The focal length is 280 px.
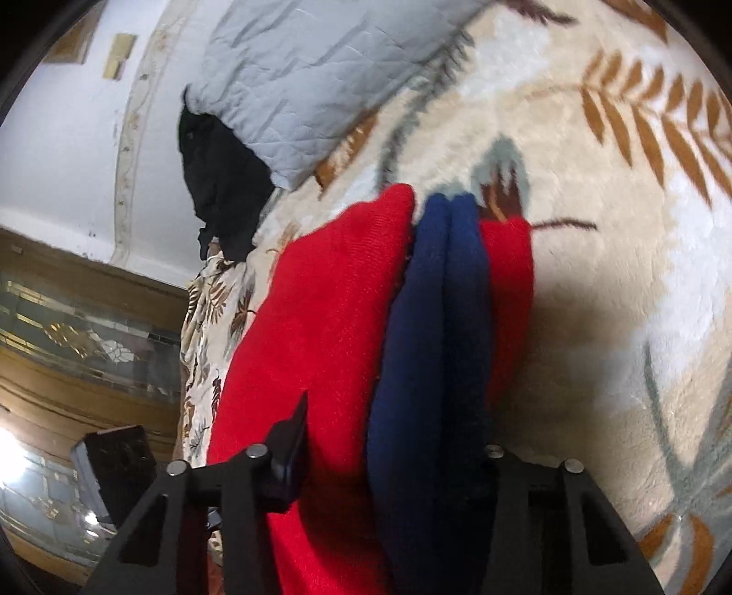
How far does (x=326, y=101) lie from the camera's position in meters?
0.23

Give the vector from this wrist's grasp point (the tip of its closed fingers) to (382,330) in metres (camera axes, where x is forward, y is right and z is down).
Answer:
(-0.033, 0.003, -0.034)

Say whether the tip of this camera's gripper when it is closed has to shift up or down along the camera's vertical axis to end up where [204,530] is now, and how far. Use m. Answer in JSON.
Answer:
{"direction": "down", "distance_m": 0.024}

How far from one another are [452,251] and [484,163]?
8.3 centimetres

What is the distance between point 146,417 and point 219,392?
0.94 meters

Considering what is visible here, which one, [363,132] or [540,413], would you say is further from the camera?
[363,132]

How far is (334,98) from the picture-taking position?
0.23 meters

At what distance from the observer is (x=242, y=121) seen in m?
0.28

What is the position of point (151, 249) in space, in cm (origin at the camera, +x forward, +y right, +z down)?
(104.4, -108.7, -36.5)

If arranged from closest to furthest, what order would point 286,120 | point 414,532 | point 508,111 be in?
point 414,532
point 508,111
point 286,120

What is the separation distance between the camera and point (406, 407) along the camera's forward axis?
81 millimetres

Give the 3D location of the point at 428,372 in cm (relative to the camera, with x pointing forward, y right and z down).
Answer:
(8.5, 1.8, 1.5)

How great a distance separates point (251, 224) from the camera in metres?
0.50

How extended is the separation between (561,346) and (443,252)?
0.202 feet

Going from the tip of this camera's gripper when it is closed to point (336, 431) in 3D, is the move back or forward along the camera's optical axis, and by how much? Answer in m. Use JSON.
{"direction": "back", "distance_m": 0.045}

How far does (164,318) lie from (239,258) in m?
0.98

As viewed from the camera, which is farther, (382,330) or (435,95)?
(435,95)

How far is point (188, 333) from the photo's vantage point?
2.540 ft

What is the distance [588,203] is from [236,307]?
508mm

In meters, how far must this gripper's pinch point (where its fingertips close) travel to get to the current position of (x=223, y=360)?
0.42

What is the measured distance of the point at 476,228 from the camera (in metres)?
0.12

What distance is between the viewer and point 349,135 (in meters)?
0.28

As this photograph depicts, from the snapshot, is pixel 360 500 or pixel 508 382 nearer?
pixel 360 500

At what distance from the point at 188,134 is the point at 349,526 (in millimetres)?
864

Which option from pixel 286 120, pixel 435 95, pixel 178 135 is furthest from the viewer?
pixel 178 135

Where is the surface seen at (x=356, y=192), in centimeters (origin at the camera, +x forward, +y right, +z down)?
(25.2, -1.4, -12.6)

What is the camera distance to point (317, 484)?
3.30 inches
